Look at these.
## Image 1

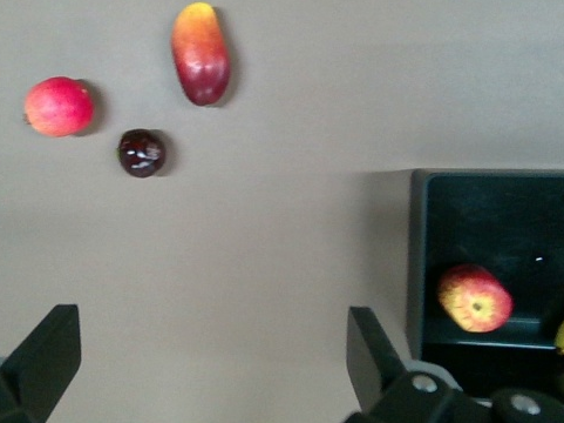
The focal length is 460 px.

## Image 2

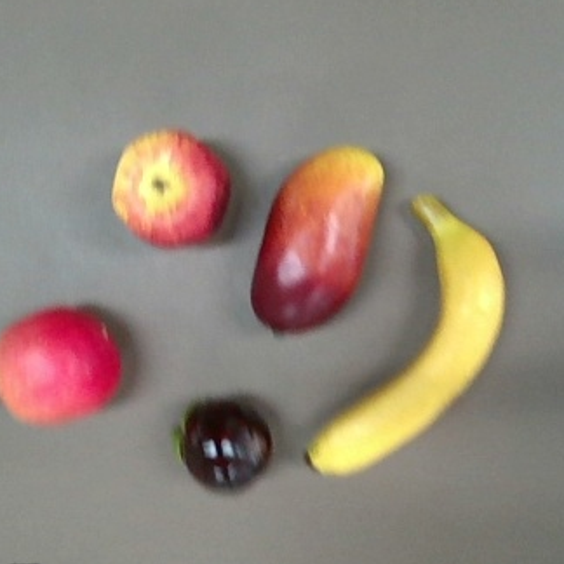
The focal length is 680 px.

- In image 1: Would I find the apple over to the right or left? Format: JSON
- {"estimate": "right"}
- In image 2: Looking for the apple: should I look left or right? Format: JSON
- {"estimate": "left"}
